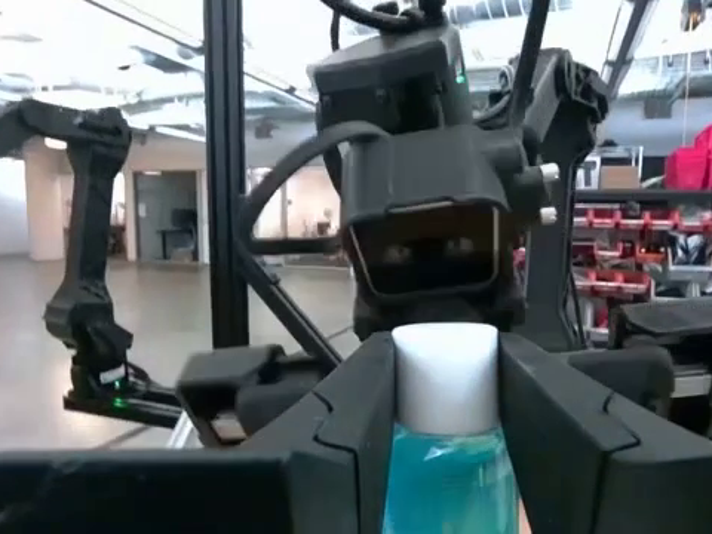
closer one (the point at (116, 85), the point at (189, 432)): point at (189, 432)
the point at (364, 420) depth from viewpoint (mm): 65
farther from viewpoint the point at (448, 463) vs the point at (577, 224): point at (577, 224)
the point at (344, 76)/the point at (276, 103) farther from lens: point at (276, 103)
